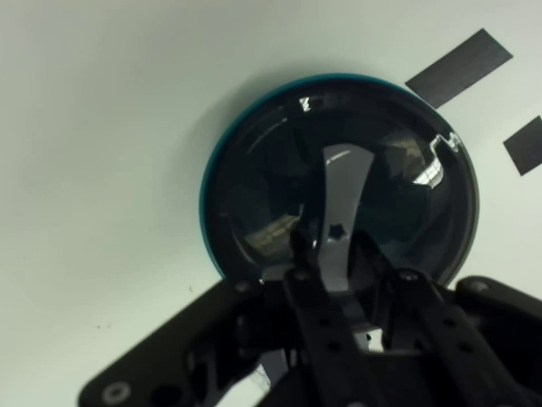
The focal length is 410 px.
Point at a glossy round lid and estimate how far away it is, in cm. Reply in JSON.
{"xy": [340, 161], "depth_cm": 16.8}
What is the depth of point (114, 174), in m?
0.20
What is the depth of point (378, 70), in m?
0.18
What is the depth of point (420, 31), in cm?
17.5
